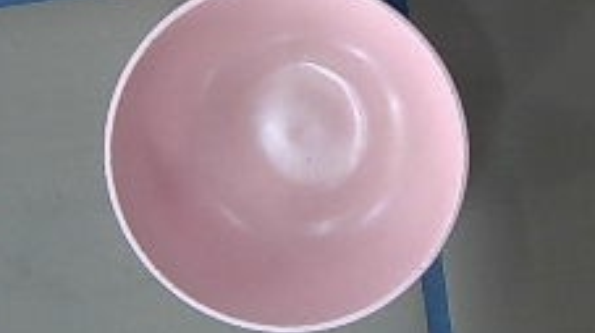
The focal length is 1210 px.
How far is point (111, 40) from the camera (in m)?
0.498
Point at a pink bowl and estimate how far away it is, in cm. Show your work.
Pixel: (287, 156)
Edge pixels: (106, 153), (467, 153)
Span in pixels = 467 - 106 = 361 px
Real span ≈ 13.5 cm
Distance from the camera = focal length · real span / span in pixels = 1210 · 13.5 / 361 = 45.2 cm
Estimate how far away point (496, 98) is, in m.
0.500
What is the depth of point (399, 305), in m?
0.510
